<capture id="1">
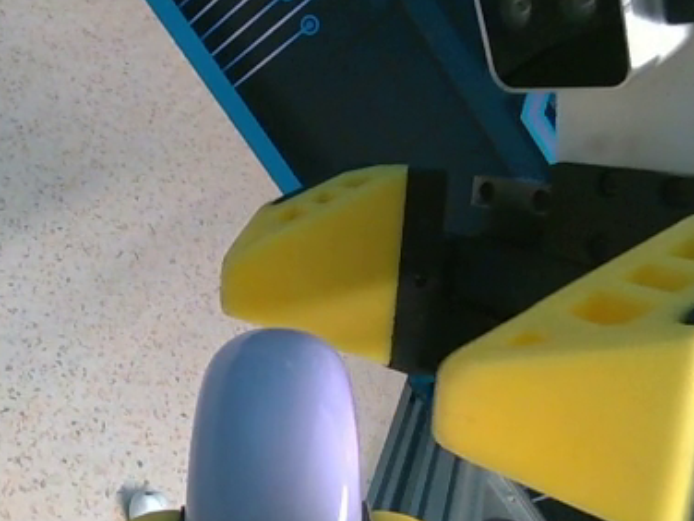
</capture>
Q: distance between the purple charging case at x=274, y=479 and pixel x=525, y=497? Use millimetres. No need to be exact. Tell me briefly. Best guess: 774 millimetres.
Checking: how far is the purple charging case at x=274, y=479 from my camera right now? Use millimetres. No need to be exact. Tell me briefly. 74 millimetres from the camera.
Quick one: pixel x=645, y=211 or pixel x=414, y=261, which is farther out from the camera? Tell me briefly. Pixel x=414, y=261, I'd say.
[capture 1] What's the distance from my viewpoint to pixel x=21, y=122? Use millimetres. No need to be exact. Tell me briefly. Estimated at 416 millimetres.
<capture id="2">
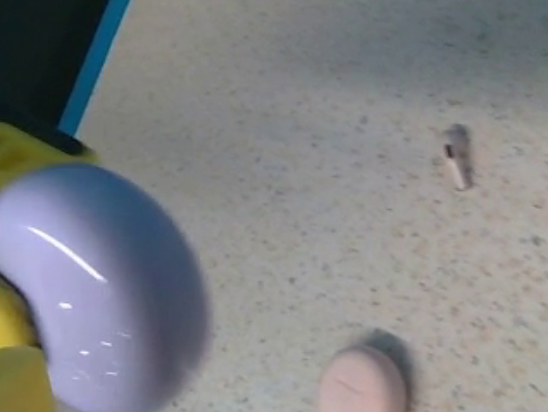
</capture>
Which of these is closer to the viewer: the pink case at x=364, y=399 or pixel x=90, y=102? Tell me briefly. It looks like the pink case at x=364, y=399 is nearer.
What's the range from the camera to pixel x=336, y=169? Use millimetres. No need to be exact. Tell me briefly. Roughly 407 millimetres from the viewpoint.
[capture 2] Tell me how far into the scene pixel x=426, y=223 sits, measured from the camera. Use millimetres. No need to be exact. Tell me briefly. Maybe 349 millimetres.
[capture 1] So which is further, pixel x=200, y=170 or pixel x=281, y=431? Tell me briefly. Pixel x=200, y=170 is more distant.
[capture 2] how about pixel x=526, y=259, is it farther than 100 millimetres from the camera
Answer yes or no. yes
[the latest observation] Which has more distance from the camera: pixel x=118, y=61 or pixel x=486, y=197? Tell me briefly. Pixel x=118, y=61 is farther.
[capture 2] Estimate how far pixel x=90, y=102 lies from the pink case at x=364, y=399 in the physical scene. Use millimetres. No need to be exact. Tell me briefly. 483 millimetres or so.
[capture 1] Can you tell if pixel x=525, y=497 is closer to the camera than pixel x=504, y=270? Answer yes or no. no
